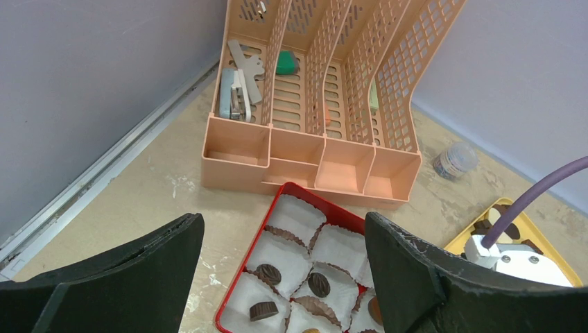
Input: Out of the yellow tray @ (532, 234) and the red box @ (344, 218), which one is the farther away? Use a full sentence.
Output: Looking at the yellow tray @ (532, 234) and the red box @ (344, 218), the one further back is the yellow tray.
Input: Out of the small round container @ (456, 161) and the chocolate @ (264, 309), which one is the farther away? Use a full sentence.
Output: Looking at the small round container @ (456, 161) and the chocolate @ (264, 309), the one further back is the small round container.
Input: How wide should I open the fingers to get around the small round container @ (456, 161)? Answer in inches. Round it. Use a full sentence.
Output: The true width of the small round container @ (456, 161) is 2in.
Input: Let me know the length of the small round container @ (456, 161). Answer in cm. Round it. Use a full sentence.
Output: The longest side of the small round container @ (456, 161) is approximately 8cm.
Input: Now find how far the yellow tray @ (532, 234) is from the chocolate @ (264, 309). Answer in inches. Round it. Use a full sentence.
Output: The segment joining the chocolate @ (264, 309) and the yellow tray @ (532, 234) has a length of 22in.
